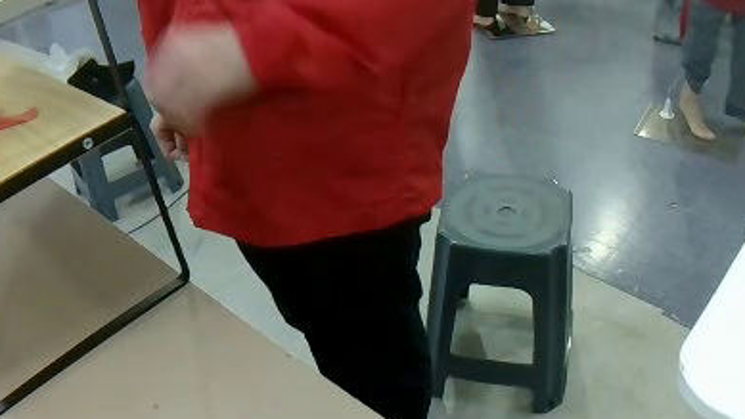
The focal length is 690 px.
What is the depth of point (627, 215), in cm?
190.1
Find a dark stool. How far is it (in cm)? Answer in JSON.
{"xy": [506, 226], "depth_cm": 128.5}
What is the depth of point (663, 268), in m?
1.712
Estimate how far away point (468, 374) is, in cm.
142.2
